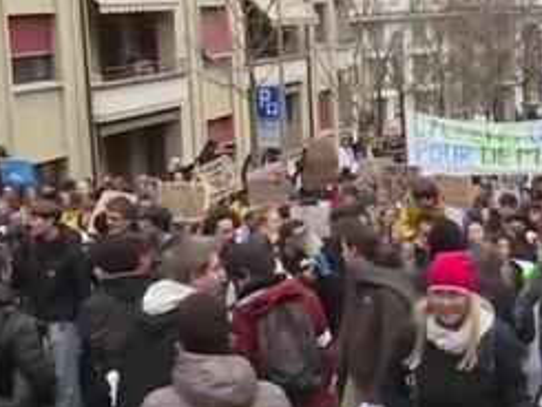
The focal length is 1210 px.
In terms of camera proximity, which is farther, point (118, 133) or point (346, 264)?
point (118, 133)

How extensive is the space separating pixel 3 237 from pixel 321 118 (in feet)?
113

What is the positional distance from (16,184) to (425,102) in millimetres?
47243

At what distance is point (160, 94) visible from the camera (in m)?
31.2

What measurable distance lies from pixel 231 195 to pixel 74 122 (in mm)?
11278

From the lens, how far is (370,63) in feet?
210

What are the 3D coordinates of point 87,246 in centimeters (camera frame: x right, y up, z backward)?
(-135, -32, -891)

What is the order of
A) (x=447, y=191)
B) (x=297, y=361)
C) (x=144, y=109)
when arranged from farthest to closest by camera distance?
(x=144, y=109) → (x=447, y=191) → (x=297, y=361)

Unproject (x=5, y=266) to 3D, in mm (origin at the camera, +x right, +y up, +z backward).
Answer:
(-1273, -303, -5838)

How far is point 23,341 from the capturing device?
558 cm

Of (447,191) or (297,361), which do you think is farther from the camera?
(447,191)

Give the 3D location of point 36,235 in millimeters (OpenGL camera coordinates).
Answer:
(-1687, -232, -8757)

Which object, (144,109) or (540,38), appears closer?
(144,109)

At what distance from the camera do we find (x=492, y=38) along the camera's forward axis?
5911 cm

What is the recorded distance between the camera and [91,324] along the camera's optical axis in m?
5.96

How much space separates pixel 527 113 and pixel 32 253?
53063 millimetres

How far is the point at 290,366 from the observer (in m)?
5.71

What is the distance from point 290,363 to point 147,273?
1.05m

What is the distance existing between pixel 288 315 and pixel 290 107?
35.7 meters

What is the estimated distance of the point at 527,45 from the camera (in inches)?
2390

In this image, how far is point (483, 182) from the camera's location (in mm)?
18923

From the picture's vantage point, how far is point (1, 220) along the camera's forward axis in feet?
37.0

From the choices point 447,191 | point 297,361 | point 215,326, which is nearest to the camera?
point 215,326
